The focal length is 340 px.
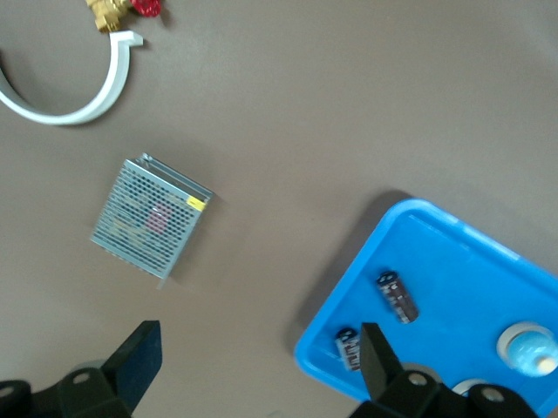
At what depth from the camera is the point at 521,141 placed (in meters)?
0.383

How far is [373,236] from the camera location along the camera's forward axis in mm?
385

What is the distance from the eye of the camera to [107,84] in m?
0.365

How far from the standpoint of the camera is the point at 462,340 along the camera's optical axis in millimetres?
444

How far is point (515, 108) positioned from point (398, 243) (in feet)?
0.652

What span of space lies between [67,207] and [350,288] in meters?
0.374

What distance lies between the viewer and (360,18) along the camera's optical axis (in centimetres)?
36.0

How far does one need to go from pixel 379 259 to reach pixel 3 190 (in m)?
0.483

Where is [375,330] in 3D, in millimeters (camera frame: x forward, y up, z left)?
(139, -49, -39)

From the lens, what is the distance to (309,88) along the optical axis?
1.244ft

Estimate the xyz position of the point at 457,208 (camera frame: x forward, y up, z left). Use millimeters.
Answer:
(405, 5, -211)

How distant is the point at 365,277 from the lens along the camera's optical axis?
1.409ft

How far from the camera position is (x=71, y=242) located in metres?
0.436

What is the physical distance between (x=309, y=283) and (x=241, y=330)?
0.115 metres

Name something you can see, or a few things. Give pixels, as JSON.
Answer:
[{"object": "metal mesh box", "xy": [151, 219]}]

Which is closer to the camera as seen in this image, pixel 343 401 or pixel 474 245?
pixel 474 245

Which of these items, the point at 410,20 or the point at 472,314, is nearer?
the point at 410,20
